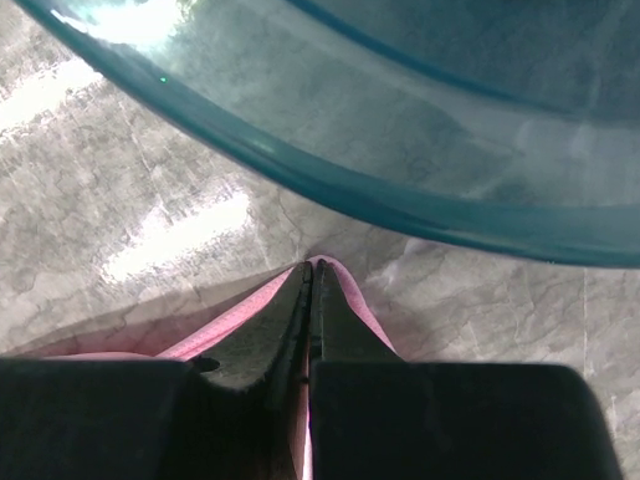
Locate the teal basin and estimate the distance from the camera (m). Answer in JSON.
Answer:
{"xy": [421, 106], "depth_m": 0.126}

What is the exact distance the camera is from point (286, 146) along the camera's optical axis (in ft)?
0.433

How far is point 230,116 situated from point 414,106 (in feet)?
0.159

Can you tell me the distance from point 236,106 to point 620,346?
0.150 metres

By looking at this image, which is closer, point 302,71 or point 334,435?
point 334,435

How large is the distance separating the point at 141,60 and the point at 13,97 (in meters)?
0.037

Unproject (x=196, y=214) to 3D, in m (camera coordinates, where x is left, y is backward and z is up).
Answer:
(0.036, -0.144, 0.008)

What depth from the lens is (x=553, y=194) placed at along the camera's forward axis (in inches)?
5.41

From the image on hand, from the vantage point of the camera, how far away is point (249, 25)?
0.116m

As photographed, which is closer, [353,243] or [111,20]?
[111,20]

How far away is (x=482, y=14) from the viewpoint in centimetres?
11.3

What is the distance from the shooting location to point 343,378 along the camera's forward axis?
1.33 inches

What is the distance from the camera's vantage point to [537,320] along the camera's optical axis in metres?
0.161

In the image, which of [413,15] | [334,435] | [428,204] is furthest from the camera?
[428,204]

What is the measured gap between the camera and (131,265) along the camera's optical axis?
0.153m

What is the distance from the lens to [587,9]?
0.368ft

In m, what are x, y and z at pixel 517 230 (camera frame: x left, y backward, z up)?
(-0.059, -0.144, 0.003)

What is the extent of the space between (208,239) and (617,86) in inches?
4.72
